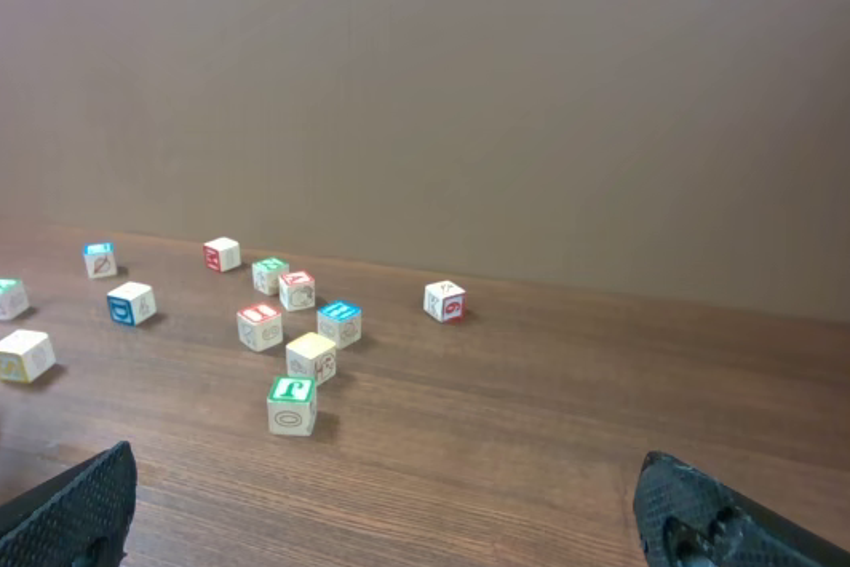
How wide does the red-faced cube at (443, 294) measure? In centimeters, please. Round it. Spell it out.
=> four centimetres
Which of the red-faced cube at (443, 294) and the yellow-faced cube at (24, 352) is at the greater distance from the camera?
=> the red-faced cube
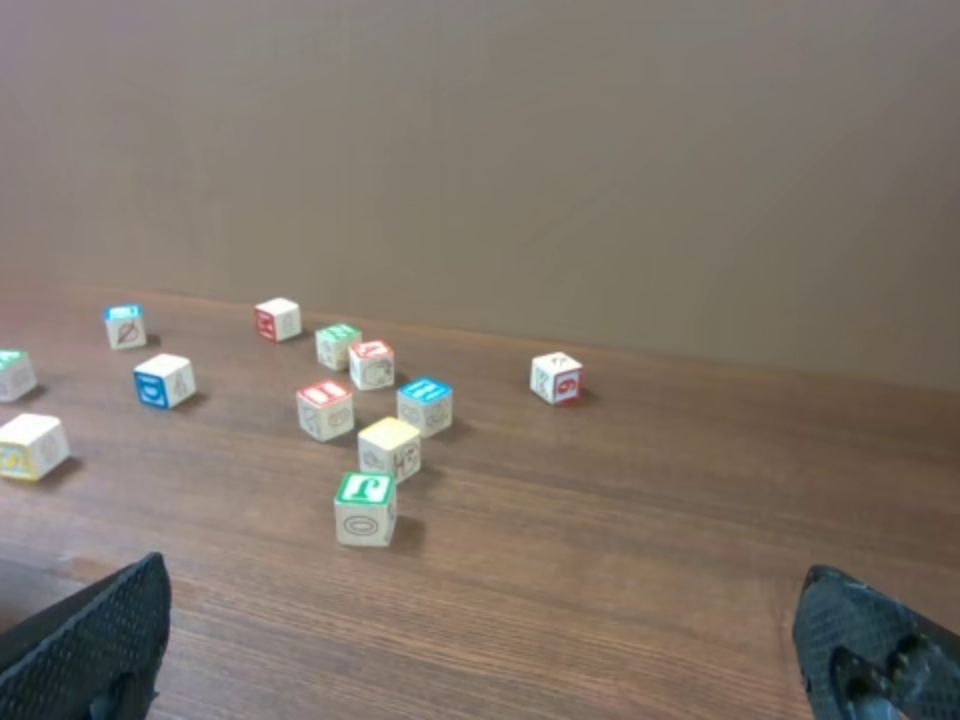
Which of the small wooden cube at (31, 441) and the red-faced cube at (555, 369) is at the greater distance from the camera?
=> the red-faced cube
